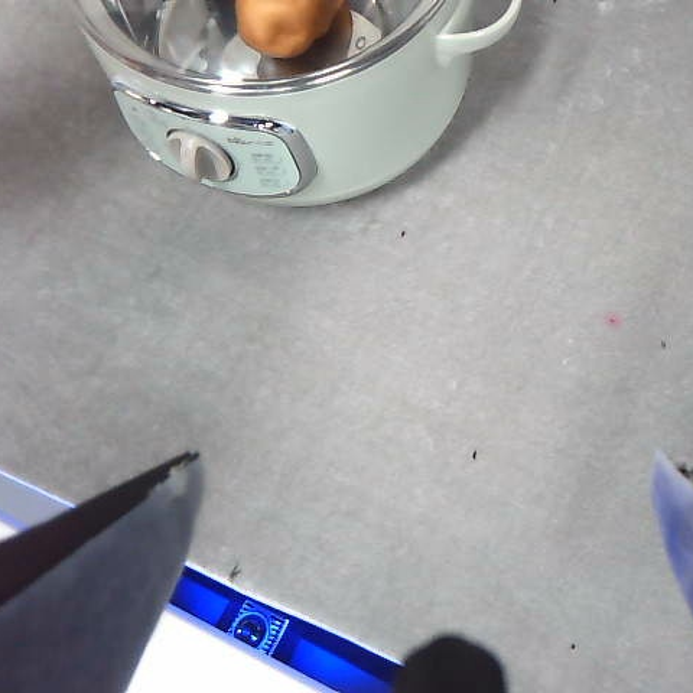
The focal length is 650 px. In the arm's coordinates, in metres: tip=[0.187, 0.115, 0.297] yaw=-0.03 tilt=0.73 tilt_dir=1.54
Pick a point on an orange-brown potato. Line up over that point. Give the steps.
Orange-brown potato: pixel (289, 22)
Spot straight below the gripper: (432, 549)
Error right in the image ≈ -0.094 m
Error up in the image ≈ 0.295 m
Image right, in the arm's axes = (cos(yaw), sin(yaw)) = (cos(-0.03), sin(-0.03)) = (1.000, -0.030)
Image up, in the arm's axes = (-sin(yaw), cos(yaw)) = (0.030, 1.000)
Move = error right * image right + error up * image up = -0.094 * (1.000, -0.030) + 0.295 * (0.030, 1.000) = (-0.085, 0.298) m
Goal = tip + move = (0.187, 0.115) + (-0.085, 0.298) = (0.102, 0.413) m
Distance to move = sqrt((-0.085)^2 + 0.298^2) = 0.310 m
Lined up before the move (within 0.02 m)? 0.310 >= 0.02, so no
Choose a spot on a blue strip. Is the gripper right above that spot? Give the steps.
Blue strip: pixel (259, 628)
Spot straight below the gripper: (432, 549)
Error right in the image ≈ -0.103 m
Error up in the image ≈ -0.046 m
Image right, in the arm's axes = (cos(yaw), sin(yaw)) = (cos(-0.03), sin(-0.03)) = (1.000, -0.030)
Image up, in the arm's axes = (-sin(yaw), cos(yaw)) = (0.030, 1.000)
Move = error right * image right + error up * image up = -0.103 * (1.000, -0.030) + (-0.046) * (0.030, 1.000) = (-0.104, -0.043) m
Goal = tip + move = (0.187, 0.115) + (-0.104, -0.043) = (0.083, 0.072) m
Distance to move = sqrt((-0.104)^2 + (-0.043)^2) = 0.113 m
Lined up (within 0.02 m)? 0.113 >= 0.02, so no
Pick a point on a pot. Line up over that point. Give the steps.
Pot: pixel (360, 137)
Spot straight below the gripper: (432, 549)
Error right in the image ≈ -0.050 m
Error up in the image ≈ 0.233 m
Image right, in the arm's axes = (cos(yaw), sin(yaw)) = (cos(-0.03), sin(-0.03)) = (1.000, -0.030)
Image up, in the arm's axes = (-sin(yaw), cos(yaw)) = (0.030, 1.000)
Move = error right * image right + error up * image up = -0.050 * (1.000, -0.030) + 0.233 * (0.030, 1.000) = (-0.043, 0.235) m
Goal = tip + move = (0.187, 0.115) + (-0.043, 0.235) = (0.144, 0.350) m
Distance to move = sqrt((-0.043)^2 + 0.235^2) = 0.239 m
Lined up before the move (within 0.02 m)? 0.239 >= 0.02, so no
